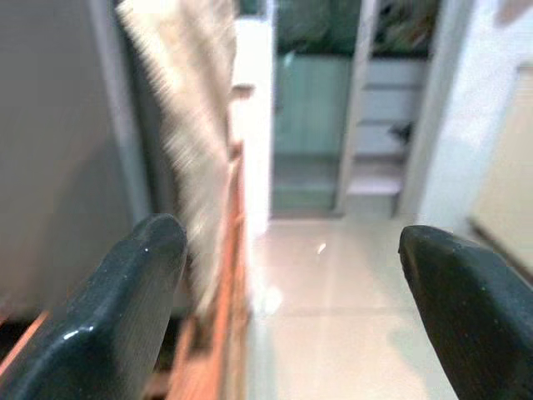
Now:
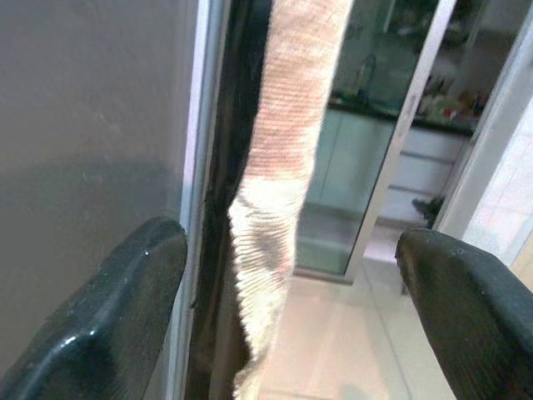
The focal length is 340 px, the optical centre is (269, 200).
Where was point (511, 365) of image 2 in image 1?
on the gripper
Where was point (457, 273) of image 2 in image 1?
on the gripper
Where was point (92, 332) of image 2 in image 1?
on the gripper
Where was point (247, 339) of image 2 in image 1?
[161, 103]
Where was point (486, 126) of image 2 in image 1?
[443, 40]
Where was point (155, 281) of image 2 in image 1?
on the gripper
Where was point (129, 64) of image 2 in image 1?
out of view
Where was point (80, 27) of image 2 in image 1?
out of view
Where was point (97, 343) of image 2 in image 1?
on the gripper
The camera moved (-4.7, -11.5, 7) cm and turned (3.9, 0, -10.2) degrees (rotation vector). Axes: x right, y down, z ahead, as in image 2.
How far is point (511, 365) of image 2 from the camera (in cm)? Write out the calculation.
In image 1: it moves with the camera, so can't triangulate
Estimated depth ≈ 5.9 cm
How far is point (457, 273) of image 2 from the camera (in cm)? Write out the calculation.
In image 1: it moves with the camera, so can't triangulate
Estimated depth ≈ 7.4 cm
